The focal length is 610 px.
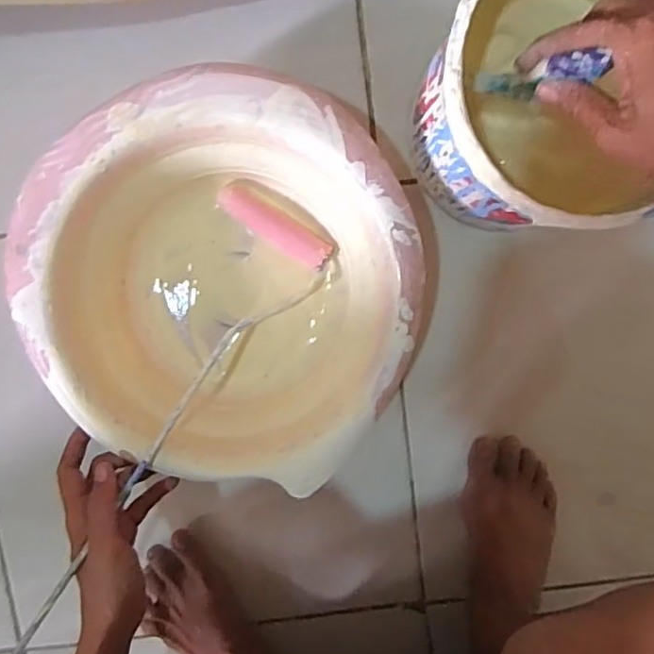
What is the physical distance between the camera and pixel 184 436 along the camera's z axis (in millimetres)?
465

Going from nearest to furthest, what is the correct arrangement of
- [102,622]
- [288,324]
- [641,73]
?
[641,73] < [102,622] < [288,324]

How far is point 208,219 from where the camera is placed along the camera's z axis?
1.730ft

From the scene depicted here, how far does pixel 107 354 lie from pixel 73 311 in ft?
0.141

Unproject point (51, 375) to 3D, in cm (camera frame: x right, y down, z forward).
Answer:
(-20.3, 3.6, 44.2)

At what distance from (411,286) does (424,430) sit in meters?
0.175

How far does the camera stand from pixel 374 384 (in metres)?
0.458

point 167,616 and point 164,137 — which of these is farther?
point 167,616

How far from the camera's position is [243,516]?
0.561m

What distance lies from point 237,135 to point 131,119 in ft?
0.243

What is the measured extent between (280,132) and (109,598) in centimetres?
34.5

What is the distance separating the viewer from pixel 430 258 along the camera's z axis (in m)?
0.557

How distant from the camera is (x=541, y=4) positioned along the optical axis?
17.61 inches

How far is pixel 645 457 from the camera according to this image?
23.21 inches

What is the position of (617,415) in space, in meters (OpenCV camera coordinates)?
(0.280, 0.086, 0.595)

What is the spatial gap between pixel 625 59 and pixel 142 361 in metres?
0.399

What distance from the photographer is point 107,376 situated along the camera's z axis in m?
0.454

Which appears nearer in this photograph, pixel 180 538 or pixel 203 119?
pixel 203 119

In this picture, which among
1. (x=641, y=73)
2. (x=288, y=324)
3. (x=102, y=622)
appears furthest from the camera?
(x=288, y=324)

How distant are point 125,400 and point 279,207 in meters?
0.204

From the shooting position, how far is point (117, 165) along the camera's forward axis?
1.431 feet

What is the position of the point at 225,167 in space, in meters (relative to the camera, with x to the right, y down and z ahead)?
(-0.083, -0.129, 0.493)
